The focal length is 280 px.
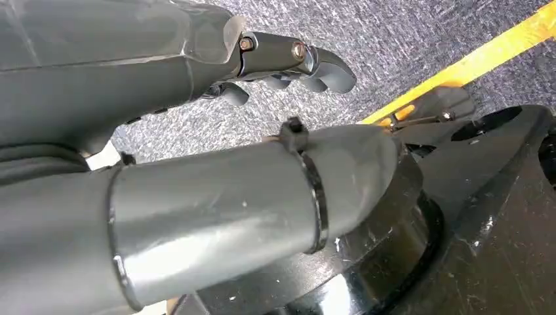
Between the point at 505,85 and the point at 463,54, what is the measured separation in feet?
0.28

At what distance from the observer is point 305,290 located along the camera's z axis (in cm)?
8.2

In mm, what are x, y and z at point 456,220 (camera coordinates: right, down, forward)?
(65, 23, 104)

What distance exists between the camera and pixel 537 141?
0.470ft

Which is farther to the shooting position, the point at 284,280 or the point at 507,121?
the point at 507,121

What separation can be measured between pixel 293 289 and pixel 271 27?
62.6 centimetres

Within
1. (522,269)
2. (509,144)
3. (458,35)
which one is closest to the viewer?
(522,269)

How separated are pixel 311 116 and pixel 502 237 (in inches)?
21.57

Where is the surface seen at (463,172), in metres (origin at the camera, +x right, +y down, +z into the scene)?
(0.091, 0.007, 0.140)

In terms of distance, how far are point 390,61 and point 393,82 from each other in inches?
1.57

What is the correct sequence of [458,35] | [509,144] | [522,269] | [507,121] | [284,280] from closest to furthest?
[284,280] < [522,269] < [509,144] < [507,121] < [458,35]

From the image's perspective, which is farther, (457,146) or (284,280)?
(457,146)

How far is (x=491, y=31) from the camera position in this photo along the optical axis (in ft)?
1.49

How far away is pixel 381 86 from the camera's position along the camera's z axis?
55.3 centimetres

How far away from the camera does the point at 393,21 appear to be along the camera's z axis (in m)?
0.51

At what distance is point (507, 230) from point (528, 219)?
0.061 feet

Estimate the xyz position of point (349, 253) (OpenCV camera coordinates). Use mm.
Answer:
(19, 28, 82)

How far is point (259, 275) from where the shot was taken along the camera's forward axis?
83 millimetres

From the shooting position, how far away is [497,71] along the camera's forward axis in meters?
0.47

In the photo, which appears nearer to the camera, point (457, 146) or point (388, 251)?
point (388, 251)

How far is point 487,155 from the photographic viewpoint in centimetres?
14.6

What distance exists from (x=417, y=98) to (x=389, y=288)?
0.52 metres

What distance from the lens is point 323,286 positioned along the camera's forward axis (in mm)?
83
